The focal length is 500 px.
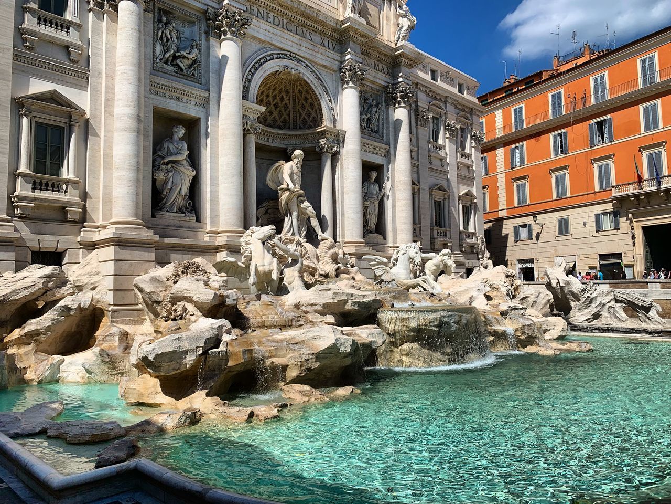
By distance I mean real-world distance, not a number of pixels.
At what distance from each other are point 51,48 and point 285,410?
10.8 metres

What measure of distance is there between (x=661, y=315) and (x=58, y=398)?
1837 cm

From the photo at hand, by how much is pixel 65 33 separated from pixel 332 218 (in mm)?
10083

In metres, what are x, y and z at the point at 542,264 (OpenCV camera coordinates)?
(12.10, 0.75, 29.06)

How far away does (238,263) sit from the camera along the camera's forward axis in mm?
12055

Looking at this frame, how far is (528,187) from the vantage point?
30.2m

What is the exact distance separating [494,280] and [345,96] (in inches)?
345

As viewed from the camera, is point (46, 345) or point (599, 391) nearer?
point (599, 391)

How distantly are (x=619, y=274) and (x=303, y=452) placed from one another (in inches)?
970

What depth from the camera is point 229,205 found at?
14.4 m

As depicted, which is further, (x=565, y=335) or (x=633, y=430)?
(x=565, y=335)

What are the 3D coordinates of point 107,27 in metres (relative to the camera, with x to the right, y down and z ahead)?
(-5.87, -5.78, 12.84)

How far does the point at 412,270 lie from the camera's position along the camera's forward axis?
1664cm

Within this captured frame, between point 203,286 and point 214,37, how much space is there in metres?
9.11

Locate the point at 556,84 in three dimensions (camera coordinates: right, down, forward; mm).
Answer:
(12831, -9673, 28844)

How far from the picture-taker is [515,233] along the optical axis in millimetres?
30875

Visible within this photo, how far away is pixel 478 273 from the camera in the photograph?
19.5 m

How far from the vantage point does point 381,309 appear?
11.3 m

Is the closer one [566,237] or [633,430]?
[633,430]

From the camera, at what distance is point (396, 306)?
40.6ft

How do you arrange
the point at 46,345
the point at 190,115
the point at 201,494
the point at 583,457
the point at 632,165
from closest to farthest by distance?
1. the point at 201,494
2. the point at 583,457
3. the point at 46,345
4. the point at 190,115
5. the point at 632,165

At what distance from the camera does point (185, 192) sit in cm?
1417

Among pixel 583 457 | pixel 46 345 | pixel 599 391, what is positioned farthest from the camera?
pixel 46 345
